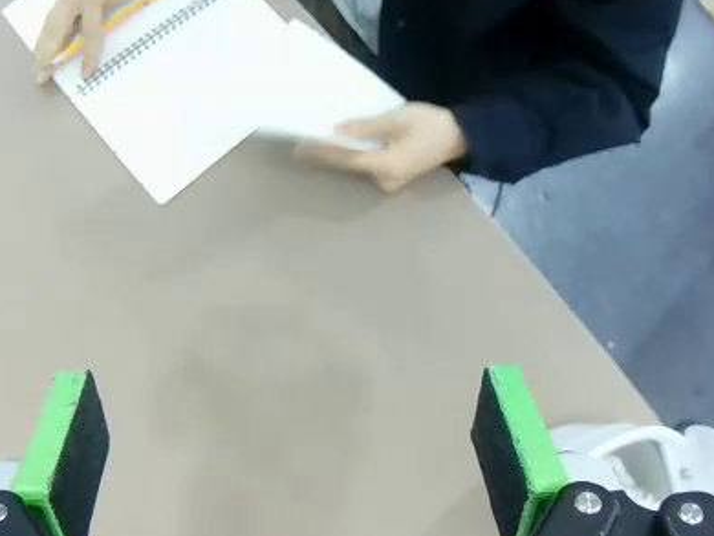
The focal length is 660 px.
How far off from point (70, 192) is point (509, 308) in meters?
0.42

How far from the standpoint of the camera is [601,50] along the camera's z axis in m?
0.58

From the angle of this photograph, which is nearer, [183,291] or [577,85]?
[183,291]

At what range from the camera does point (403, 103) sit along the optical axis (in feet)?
2.05

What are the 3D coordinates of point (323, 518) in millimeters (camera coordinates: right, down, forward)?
(-28, 216, 546)

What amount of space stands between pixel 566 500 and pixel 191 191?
0.53 m

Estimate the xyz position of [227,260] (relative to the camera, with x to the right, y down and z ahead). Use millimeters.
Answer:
(-112, -6, 574)

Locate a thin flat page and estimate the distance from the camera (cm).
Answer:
(321,85), 61.9 cm

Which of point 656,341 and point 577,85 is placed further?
point 656,341

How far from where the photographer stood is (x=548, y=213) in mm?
1610

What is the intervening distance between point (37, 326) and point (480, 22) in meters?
0.51

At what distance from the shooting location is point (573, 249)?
1.60 metres

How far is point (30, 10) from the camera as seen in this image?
584 mm

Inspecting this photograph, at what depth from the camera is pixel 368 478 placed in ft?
1.83

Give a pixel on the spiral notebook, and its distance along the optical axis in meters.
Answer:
(194, 77), 0.600 meters

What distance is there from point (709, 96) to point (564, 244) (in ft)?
2.43

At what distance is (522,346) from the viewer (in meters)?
0.60

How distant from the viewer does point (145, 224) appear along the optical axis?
0.57m

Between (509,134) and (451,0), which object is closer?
(509,134)

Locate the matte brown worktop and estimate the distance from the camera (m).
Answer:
(257, 324), 0.568 m
